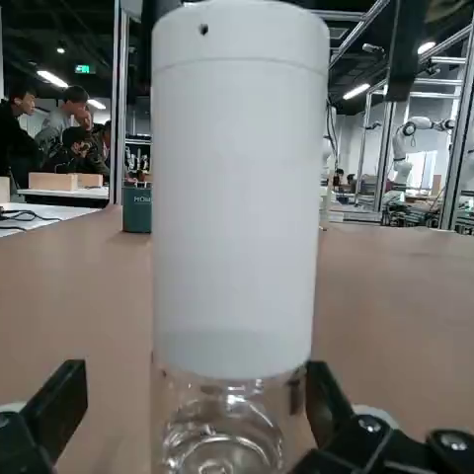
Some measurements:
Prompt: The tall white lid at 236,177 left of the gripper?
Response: no

